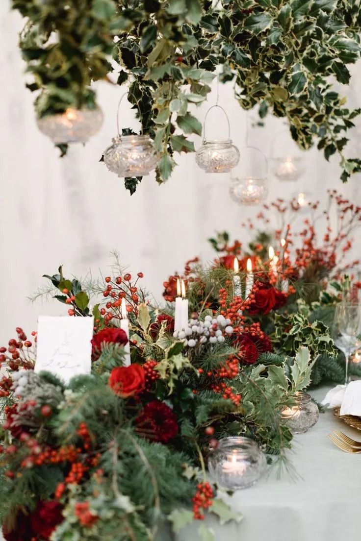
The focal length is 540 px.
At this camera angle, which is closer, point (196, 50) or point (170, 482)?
point (170, 482)

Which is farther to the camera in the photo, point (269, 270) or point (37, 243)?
point (37, 243)

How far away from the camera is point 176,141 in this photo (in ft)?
3.53

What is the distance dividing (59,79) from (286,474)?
0.79 meters

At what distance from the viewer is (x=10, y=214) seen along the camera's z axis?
2621 millimetres

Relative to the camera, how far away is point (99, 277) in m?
2.75

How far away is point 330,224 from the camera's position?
114 inches

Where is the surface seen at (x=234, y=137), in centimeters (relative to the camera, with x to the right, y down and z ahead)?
(29, -72, 289)

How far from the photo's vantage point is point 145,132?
1.33 metres

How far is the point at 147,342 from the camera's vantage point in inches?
46.1

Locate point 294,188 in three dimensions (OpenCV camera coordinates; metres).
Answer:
(0.62, -0.44, 2.91)

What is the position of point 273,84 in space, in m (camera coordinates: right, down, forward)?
(0.26, -0.52, 1.49)

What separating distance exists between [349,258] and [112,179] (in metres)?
1.30

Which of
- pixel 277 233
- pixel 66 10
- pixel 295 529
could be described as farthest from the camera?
pixel 277 233

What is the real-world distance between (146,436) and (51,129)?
54 centimetres

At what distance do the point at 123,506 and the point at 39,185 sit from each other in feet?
6.94

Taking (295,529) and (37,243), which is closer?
(295,529)

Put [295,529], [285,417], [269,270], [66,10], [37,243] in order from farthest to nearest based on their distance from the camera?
[37,243], [269,270], [285,417], [295,529], [66,10]

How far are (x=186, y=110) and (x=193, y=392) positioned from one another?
1.82 feet

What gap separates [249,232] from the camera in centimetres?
285

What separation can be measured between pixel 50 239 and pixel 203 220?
82cm

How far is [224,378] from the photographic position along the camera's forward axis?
3.75ft

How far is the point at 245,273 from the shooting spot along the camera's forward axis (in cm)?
145
